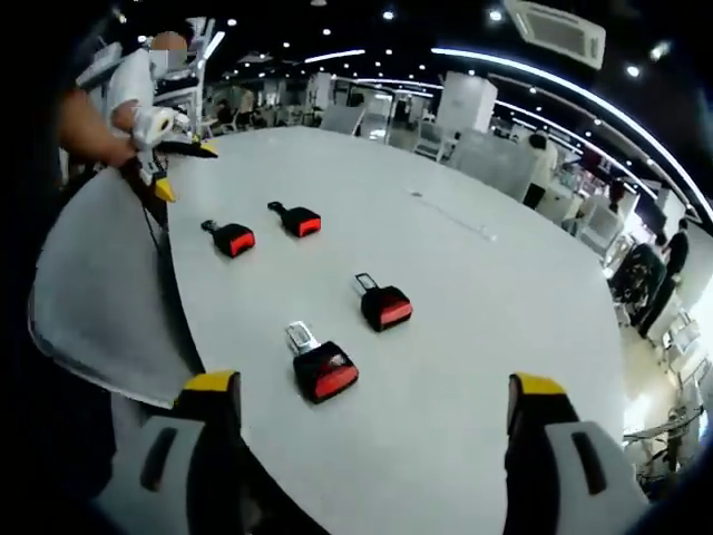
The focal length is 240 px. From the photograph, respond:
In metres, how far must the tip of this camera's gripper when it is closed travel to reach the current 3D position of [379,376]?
0.11

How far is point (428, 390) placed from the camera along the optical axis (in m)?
0.22

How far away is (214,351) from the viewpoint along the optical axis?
20.6cm

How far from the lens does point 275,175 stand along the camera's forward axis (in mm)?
632

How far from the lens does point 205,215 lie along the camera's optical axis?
41.0 centimetres

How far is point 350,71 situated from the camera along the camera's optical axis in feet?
17.21

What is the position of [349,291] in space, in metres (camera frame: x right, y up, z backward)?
(-0.020, -0.026, -0.312)

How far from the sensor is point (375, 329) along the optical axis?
0.27m

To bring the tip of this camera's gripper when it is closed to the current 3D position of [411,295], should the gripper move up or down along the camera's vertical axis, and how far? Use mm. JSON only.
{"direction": "up", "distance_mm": 28}

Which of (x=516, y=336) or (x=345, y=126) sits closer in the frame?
(x=516, y=336)

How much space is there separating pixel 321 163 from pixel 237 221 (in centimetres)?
48.5

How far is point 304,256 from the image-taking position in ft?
1.16

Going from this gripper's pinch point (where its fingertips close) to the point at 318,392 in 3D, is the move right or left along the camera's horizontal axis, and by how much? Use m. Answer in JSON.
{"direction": "left", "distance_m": 0.045}

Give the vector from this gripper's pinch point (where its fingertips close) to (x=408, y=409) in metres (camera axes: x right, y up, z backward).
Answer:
(0.039, -0.073, -0.073)

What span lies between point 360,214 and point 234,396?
0.46 metres

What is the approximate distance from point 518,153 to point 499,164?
0.426ft

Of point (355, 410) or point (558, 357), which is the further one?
point (558, 357)

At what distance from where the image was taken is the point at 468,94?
374.8 centimetres

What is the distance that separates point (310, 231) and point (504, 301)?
0.36 metres

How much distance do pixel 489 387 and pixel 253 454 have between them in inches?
10.14

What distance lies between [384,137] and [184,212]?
16.436 ft

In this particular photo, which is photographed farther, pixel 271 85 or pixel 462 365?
pixel 271 85

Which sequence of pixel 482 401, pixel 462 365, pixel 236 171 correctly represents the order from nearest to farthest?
pixel 482 401 < pixel 462 365 < pixel 236 171

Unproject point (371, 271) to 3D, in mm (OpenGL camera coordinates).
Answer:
(10, 1, -351)

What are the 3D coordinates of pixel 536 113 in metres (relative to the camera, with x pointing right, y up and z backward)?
(4.870, 4.499, -4.118)

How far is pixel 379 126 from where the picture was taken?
4684mm

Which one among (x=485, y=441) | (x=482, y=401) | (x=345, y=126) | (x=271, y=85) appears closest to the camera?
(x=485, y=441)
